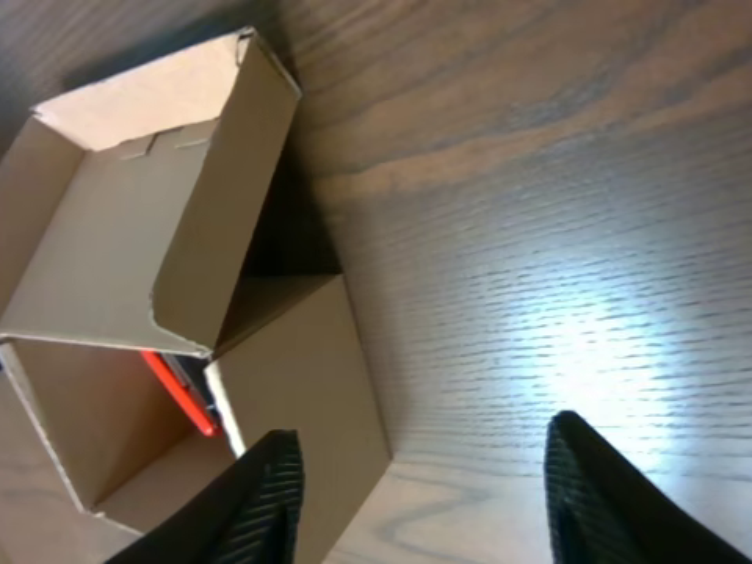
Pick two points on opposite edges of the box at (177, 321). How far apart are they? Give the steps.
Real span ~ 20.5 cm
Endpoints: (5, 364), (342, 280)
Span in pixels = sqrt((342 - 5)**2 + (364 - 280)**2) = 347 px
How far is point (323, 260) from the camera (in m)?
0.29
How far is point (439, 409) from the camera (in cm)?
29.0
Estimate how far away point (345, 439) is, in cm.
28.1
